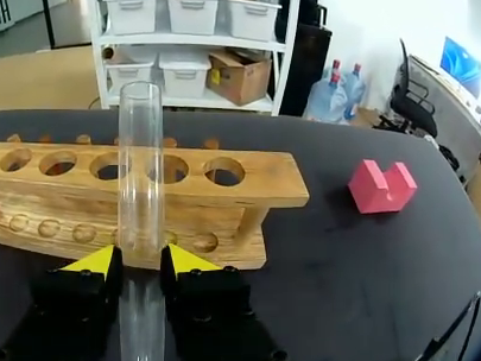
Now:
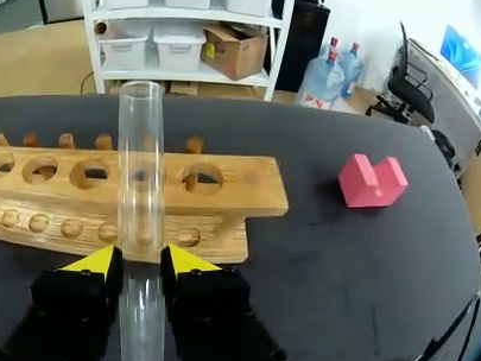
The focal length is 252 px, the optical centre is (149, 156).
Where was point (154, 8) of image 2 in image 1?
[161, 34]
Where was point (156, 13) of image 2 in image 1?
[162, 39]
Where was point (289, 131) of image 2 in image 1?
[298, 143]
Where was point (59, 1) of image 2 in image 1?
[67, 26]
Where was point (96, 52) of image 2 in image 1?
[103, 78]
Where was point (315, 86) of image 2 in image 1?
[318, 109]
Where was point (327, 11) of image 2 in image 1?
[329, 33]
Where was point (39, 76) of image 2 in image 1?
[46, 100]
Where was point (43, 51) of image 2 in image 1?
[50, 76]
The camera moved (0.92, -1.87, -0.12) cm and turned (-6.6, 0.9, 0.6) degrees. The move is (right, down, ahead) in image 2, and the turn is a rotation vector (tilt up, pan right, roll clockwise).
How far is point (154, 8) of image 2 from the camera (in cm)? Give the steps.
In image 1: (161, 34)
Lens distortion: too large to triangulate
Depth by eye: about 118.2 cm
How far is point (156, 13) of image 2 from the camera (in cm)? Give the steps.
In image 1: (162, 39)
Lens distortion: too large to triangulate
Depth by eye: about 119.9 cm
